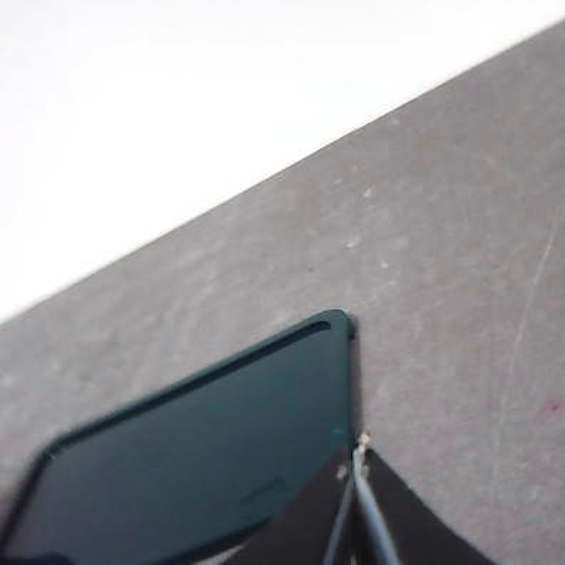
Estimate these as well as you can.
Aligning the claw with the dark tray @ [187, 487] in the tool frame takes 3.6 inches left and 5.3 inches down.
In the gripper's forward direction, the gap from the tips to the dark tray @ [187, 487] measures 7.9 inches.
